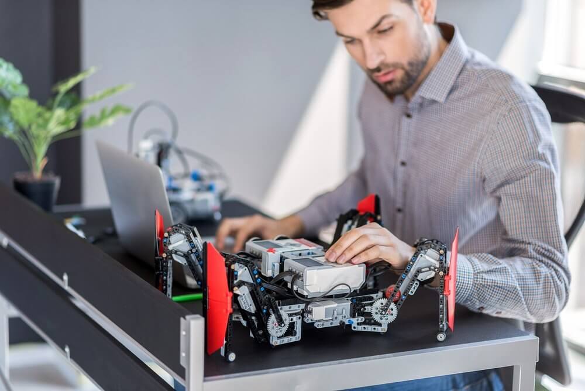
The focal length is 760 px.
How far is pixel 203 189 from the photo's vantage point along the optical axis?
2082mm

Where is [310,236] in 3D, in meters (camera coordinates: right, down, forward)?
(0.04, 0.10, 1.88)

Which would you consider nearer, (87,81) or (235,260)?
(235,260)

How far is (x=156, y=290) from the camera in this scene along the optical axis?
1112 millimetres

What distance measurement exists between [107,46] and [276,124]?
857 mm

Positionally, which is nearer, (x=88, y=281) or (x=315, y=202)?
(x=88, y=281)

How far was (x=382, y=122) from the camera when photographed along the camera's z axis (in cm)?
191

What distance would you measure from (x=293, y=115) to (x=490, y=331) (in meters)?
2.43

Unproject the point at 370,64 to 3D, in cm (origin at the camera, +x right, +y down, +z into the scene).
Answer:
(16, -27, 156)

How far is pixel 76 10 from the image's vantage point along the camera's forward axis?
304 cm

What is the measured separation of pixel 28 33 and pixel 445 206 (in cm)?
211

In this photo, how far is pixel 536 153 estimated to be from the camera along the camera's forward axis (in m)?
1.46

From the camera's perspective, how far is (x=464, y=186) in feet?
5.31

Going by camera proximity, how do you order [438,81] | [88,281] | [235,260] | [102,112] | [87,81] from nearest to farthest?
[235,260]
[88,281]
[438,81]
[102,112]
[87,81]

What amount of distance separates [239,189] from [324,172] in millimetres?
453

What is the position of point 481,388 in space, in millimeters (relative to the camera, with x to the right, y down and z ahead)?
(350, 358, 1399)

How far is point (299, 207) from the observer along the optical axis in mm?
3670

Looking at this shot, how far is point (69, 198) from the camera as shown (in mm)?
3258

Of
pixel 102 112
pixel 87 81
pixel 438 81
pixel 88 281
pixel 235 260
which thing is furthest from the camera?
pixel 87 81

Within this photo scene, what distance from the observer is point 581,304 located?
302cm

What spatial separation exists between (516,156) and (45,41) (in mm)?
2271

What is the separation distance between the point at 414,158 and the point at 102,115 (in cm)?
94

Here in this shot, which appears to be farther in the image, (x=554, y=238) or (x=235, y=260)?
(x=554, y=238)
